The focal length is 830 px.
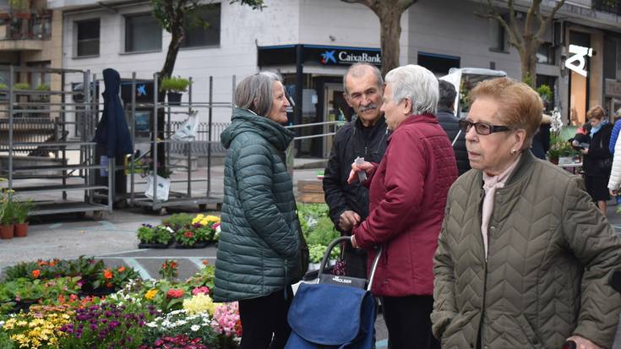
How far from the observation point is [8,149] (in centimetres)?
1311

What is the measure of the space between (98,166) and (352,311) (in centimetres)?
1093

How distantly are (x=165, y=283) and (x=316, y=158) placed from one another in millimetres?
22907

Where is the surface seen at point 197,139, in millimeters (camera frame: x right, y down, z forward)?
(-4172, -1308, 30594)

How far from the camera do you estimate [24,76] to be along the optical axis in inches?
1618

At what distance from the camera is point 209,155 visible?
16016 mm

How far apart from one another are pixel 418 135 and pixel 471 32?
98.0 ft

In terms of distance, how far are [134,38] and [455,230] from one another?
3286cm

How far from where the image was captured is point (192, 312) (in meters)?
6.01

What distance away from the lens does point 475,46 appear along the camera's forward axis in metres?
33.0

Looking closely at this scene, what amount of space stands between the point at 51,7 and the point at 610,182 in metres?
31.3

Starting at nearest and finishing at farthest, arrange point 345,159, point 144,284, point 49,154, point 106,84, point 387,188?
1. point 387,188
2. point 345,159
3. point 144,284
4. point 106,84
5. point 49,154

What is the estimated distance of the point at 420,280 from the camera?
401 cm

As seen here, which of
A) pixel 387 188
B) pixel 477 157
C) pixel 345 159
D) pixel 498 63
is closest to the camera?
pixel 477 157

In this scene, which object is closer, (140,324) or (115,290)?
(140,324)

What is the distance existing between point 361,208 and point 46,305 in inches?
106

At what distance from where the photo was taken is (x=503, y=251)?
312 centimetres

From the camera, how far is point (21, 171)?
49.4 feet

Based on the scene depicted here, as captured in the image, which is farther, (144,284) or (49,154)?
(49,154)

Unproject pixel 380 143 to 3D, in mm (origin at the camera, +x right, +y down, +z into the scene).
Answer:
(413, -184, 4887)

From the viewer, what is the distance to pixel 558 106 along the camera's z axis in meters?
37.4

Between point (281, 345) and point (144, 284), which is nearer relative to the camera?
point (281, 345)

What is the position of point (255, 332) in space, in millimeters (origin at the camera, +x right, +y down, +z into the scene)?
(-299, 861, 4527)
